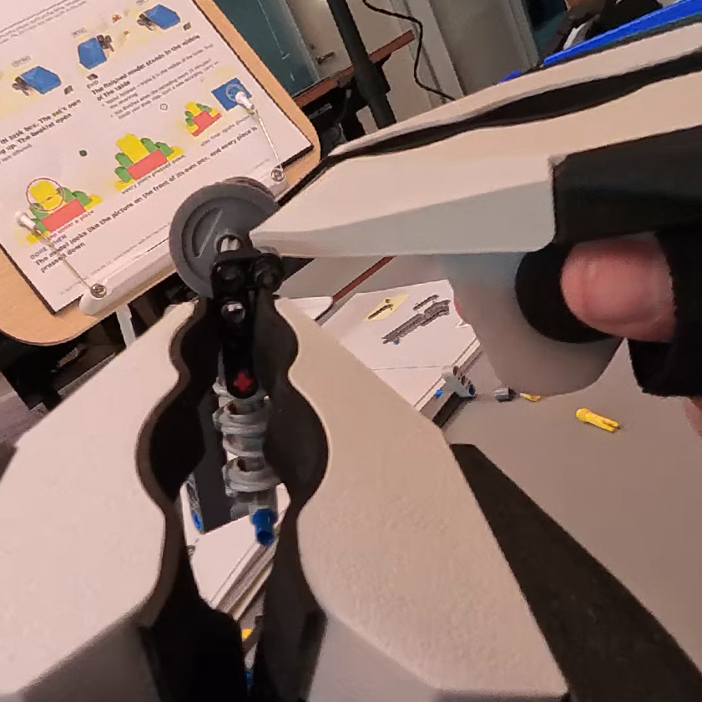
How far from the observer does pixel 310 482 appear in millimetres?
93

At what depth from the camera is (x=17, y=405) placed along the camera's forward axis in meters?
0.464

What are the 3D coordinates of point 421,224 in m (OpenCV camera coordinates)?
(0.011, -0.023, 0.129)

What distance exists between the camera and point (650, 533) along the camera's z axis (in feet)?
0.865

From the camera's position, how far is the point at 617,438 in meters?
0.318

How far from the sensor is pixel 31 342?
0.490 meters

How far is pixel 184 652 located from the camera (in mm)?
191

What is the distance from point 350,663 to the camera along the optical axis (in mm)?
67

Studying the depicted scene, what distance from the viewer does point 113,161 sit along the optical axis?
1.811 feet

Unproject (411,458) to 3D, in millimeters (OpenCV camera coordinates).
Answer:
(7, 16, 96)

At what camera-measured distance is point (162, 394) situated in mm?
101

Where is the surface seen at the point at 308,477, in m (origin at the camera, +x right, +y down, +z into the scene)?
(-0.007, 0.018, 0.094)
